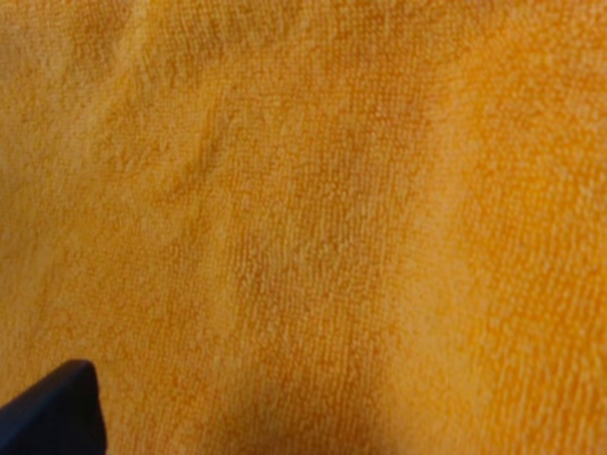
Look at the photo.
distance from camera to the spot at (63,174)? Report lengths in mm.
165mm
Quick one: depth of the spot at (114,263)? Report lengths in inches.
6.1in
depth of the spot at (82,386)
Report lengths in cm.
11.6cm
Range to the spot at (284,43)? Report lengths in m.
0.135m
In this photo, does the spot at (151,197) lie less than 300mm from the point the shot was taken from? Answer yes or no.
Yes
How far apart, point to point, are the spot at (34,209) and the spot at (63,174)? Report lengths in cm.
1.5cm
